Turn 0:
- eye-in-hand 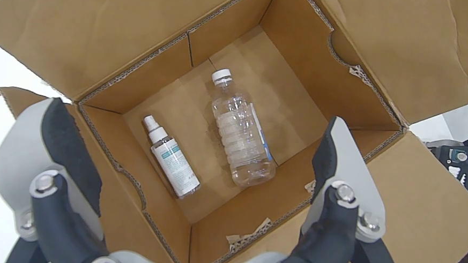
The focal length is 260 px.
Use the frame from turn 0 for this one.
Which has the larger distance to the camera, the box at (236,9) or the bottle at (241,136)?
The bottle
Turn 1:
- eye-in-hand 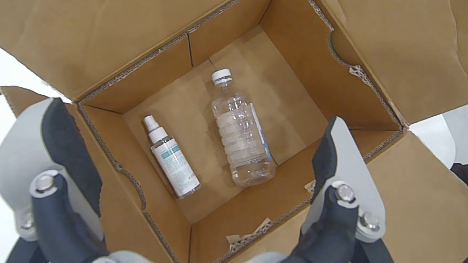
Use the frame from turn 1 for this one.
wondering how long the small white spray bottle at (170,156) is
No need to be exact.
Around 138 mm
